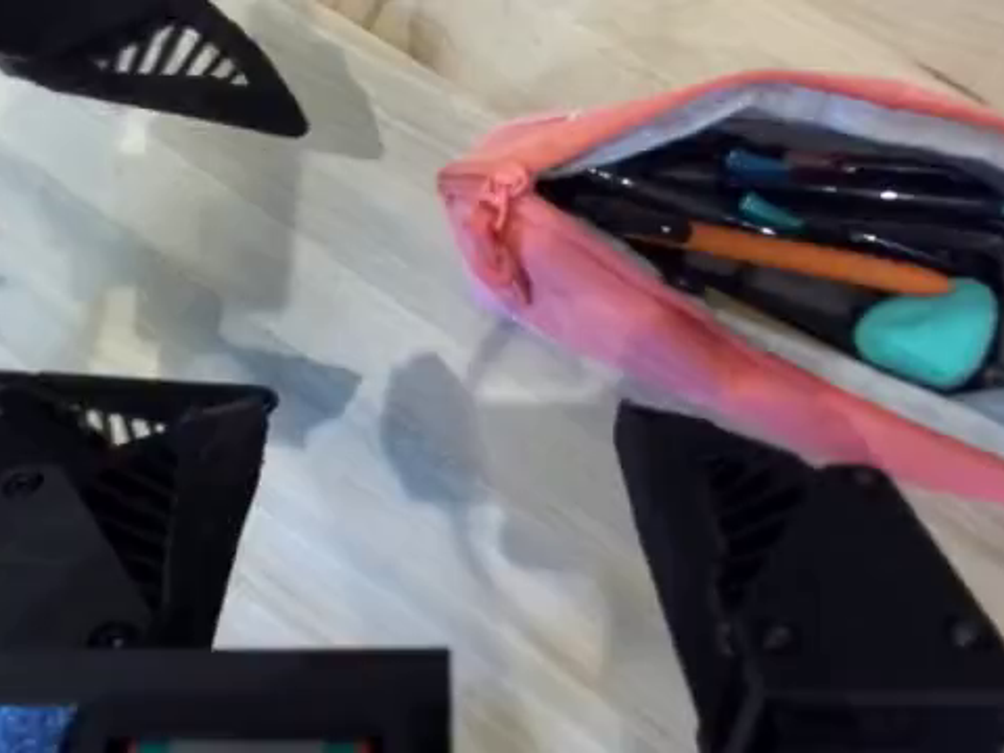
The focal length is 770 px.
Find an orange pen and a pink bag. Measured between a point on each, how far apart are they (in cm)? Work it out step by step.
Orange pen: pixel (806, 264), depth: about 26.0 cm
Pink bag: pixel (743, 398), depth: about 24.3 cm
Offset in the image plane: about 5.3 cm
Depth offset = 26.0 - 24.3 = 1.7 cm
Distance = sqrt(offset in the image plane^2 + depth offset^2) = sqrt(5.3^2 + 1.7^2) = 5.6 cm
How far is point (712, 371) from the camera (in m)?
0.239
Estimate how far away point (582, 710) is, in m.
0.340
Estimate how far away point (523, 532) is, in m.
0.338
